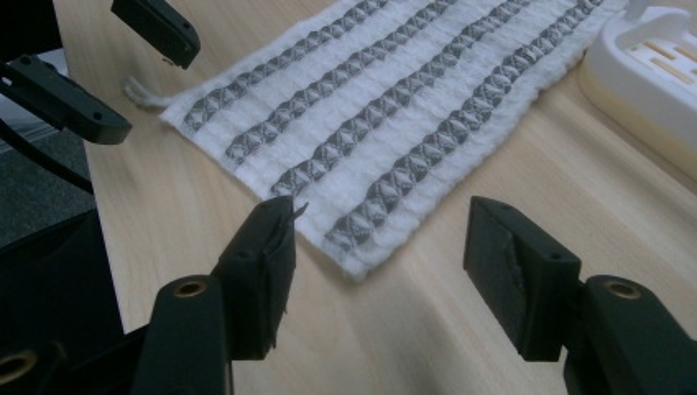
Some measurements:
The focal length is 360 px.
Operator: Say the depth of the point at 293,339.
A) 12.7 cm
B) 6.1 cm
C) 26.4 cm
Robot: A
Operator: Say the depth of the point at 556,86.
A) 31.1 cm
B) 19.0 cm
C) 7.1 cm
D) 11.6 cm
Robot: B
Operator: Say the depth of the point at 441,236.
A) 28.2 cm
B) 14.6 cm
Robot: B
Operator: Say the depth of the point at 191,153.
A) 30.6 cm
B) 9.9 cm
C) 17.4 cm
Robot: C
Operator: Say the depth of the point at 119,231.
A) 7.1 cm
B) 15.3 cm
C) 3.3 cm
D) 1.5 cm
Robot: B
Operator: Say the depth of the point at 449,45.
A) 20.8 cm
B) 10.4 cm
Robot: A
